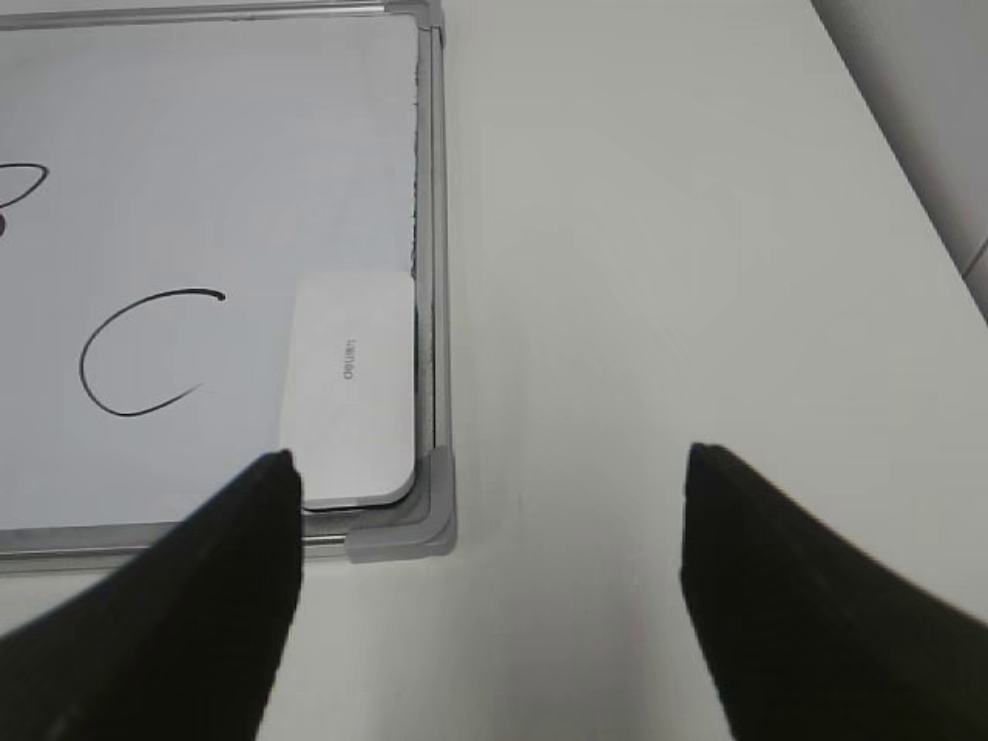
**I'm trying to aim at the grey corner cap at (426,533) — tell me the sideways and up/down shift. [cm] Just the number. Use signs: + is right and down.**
(-2.5, 14.3)

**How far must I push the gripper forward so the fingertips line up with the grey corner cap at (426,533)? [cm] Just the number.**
17.2

